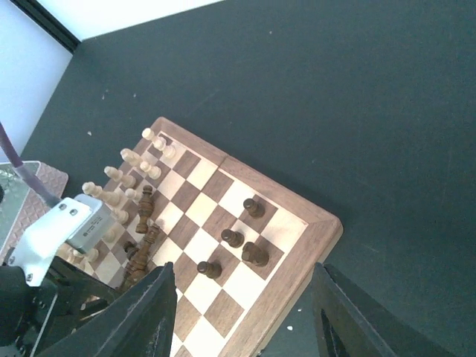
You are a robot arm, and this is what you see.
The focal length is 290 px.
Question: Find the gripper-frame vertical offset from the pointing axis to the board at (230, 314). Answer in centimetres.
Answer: down 15.0

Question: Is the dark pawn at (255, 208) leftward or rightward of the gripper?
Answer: right

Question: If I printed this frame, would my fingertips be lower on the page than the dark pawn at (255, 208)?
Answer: yes

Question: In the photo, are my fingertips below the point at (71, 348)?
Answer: no

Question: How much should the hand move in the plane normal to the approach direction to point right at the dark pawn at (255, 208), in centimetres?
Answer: right 1.3 and down 7.1

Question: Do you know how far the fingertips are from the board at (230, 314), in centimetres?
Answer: 18.5

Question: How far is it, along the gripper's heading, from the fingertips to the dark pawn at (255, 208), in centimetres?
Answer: 16.1

